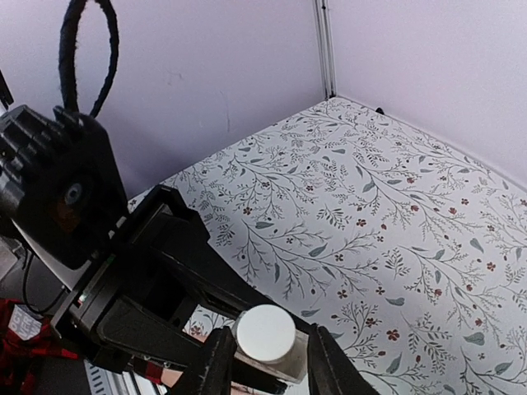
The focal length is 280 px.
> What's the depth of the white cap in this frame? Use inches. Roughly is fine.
3 inches
